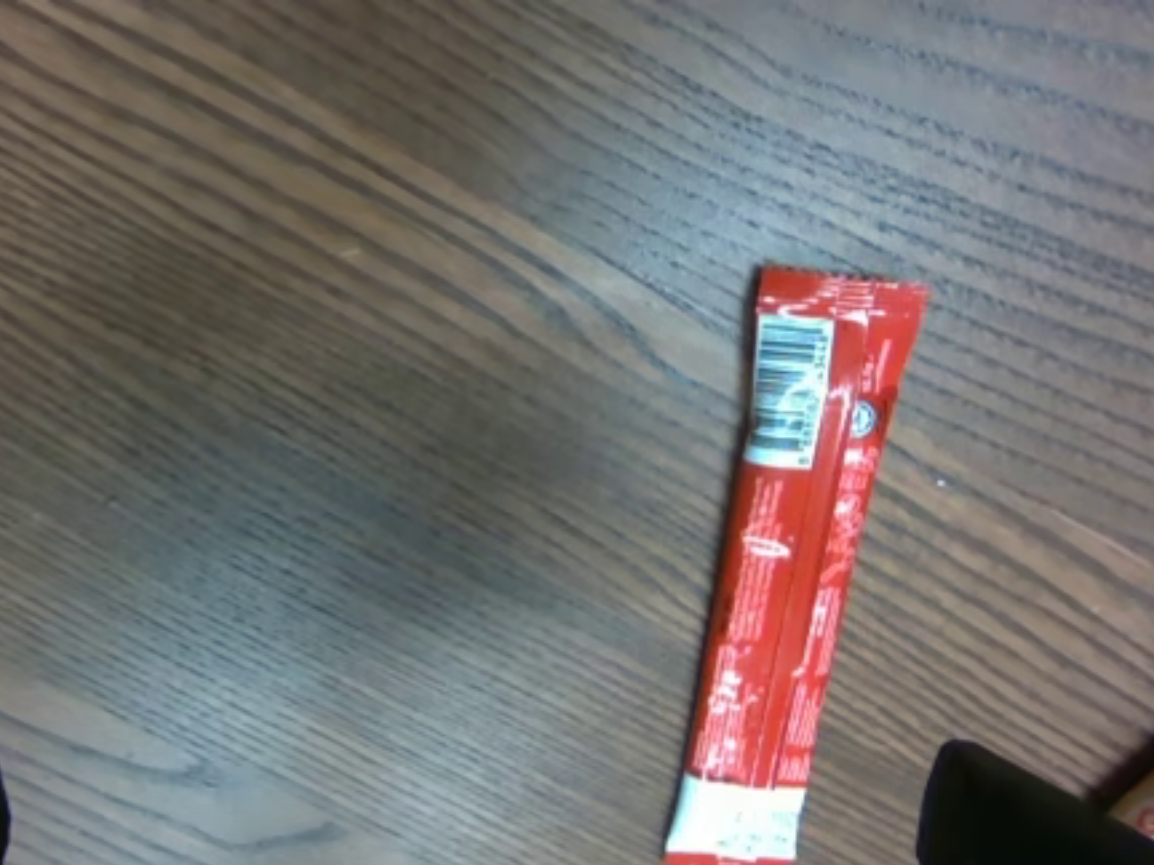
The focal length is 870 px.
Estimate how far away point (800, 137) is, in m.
0.181
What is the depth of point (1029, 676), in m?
0.214
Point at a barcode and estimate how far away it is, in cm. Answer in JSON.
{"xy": [794, 337], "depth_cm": 18.7}
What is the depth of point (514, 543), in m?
0.211
